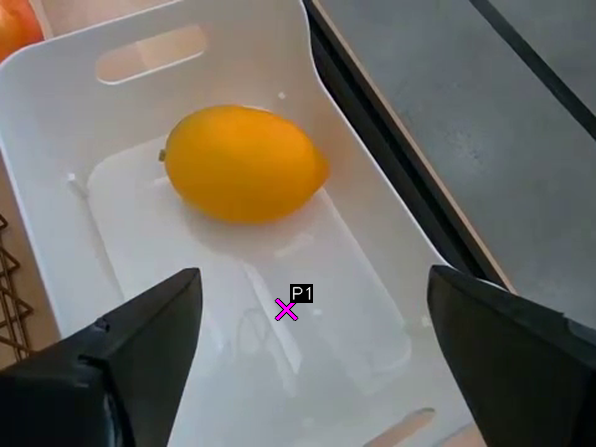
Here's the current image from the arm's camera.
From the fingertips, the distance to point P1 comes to 10.2 centimetres.
